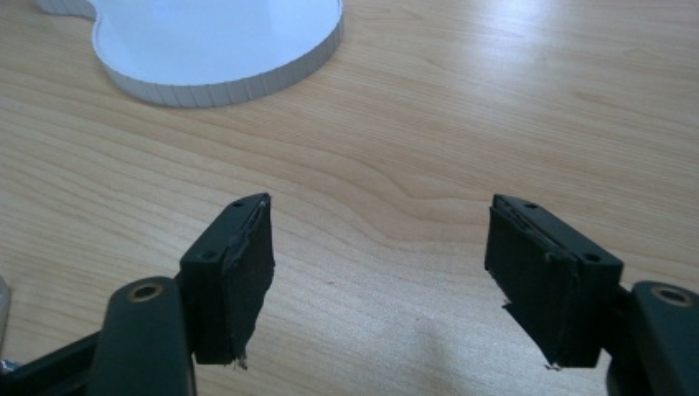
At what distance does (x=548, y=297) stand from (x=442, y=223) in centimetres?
9.0

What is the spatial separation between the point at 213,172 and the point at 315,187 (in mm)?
53

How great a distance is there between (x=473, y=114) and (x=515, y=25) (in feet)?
0.342

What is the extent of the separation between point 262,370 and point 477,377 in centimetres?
7.6

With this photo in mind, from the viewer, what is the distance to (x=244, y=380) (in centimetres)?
12.6

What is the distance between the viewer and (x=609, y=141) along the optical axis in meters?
0.189

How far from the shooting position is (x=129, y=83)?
0.210 meters

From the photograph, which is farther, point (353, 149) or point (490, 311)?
point (353, 149)

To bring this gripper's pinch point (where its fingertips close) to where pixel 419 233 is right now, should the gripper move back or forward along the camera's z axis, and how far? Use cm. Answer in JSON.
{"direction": "forward", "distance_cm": 4.7}

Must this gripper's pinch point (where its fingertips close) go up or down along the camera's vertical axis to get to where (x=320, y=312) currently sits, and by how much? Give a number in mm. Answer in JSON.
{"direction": "down", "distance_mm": 38}

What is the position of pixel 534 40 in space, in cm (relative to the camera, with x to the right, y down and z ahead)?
(12.7, -10.8, 24.4)

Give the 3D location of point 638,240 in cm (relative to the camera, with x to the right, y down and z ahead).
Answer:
(12.7, 1.9, 15.6)

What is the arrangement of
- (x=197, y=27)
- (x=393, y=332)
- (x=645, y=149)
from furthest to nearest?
(x=197, y=27), (x=645, y=149), (x=393, y=332)

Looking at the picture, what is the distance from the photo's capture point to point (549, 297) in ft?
0.236

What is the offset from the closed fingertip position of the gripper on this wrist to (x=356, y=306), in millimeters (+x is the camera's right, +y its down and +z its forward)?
(-6, 36, 29)

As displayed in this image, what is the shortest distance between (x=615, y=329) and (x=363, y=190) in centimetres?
11.9

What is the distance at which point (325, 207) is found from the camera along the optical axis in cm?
16.8

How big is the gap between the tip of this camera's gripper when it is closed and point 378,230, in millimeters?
49

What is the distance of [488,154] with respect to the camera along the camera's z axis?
0.185 meters

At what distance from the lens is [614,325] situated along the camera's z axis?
0.216ft

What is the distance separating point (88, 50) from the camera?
0.247 metres

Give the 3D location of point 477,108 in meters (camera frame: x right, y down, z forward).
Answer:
(0.074, -0.051, 0.205)

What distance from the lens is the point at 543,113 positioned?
202 mm

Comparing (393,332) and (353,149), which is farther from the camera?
(353,149)

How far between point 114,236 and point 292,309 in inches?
3.53

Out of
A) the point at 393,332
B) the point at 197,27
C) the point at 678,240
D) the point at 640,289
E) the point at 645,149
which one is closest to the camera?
the point at 640,289
